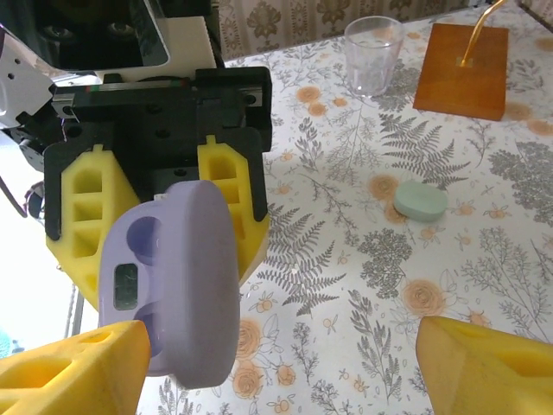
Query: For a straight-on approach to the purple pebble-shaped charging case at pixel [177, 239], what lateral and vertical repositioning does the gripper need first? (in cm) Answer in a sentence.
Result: The offset is 2.9 centimetres to the left and 2.4 centimetres up.
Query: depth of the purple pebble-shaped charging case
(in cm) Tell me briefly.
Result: About 9.4 centimetres.
